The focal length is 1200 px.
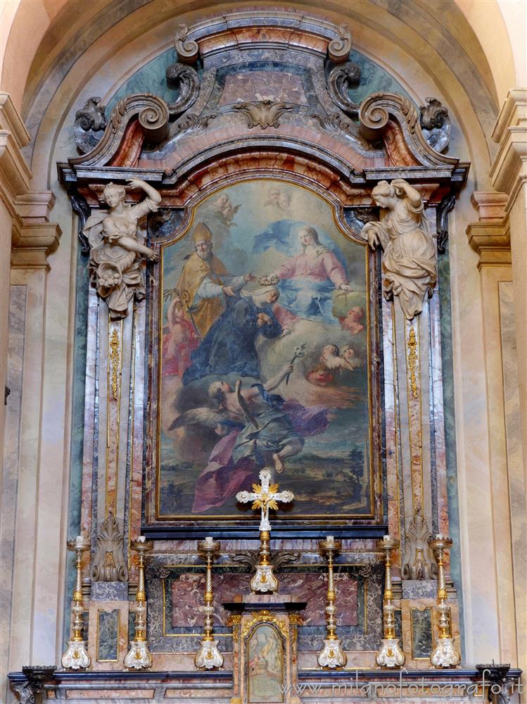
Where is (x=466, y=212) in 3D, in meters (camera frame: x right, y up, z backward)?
(1.82, 1.25, -10.74)

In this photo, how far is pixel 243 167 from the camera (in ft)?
35.6

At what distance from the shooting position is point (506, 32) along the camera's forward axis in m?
9.20

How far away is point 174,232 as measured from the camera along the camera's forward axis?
35.1ft

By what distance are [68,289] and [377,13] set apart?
3817mm

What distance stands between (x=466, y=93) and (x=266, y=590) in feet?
15.9

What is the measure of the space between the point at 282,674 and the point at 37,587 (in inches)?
87.4

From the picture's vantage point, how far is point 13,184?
9570 mm

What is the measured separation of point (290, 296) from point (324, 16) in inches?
107

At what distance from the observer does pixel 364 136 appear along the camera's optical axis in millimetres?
10781

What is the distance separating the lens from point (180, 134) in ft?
35.5

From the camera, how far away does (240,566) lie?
9.91m

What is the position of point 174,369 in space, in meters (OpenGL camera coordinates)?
(-0.77, -0.16, -10.38)

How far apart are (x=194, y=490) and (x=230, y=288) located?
5.96 ft

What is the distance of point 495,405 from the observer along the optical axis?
10234 millimetres

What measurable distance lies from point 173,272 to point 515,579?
3921mm

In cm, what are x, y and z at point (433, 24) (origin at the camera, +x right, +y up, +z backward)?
(155, 299, -1093)

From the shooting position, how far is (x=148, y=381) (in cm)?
1034
